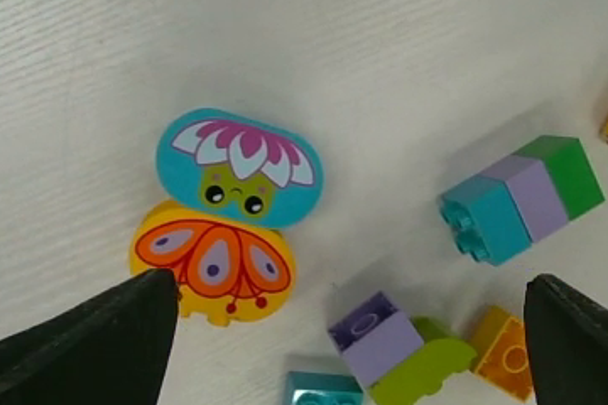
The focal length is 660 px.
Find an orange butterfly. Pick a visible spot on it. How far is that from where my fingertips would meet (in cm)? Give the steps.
Where the fingertips would meet: pixel (345, 286), depth ≈ 14.9 cm
Orange butterfly: pixel (225, 260), depth ≈ 25.0 cm
Ahead = object depth - fingertip depth = 25.0 - 14.9 = 10.1 cm
Right of the fingertips ≈ -4.9 cm
Down from the fingertips ≈ 0.2 cm
Distance = √(ahead² + right² + down²) = √(10.1² + (-4.9)² + 0.2²) = 11.2 cm
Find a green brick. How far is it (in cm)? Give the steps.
Position in the image: (563, 154)
Edges: (540, 137), (595, 207)
Apparent size = √((595 - 540)² + (207 - 137)²) = 89 px
Actual size ≈ 4.0 cm
Depth = focal length × actual size / apparent size = 660 × 4.0 / 89 = 29.7 cm
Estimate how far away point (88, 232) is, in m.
0.266
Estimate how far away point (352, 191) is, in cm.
29.0
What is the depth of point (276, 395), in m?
0.295
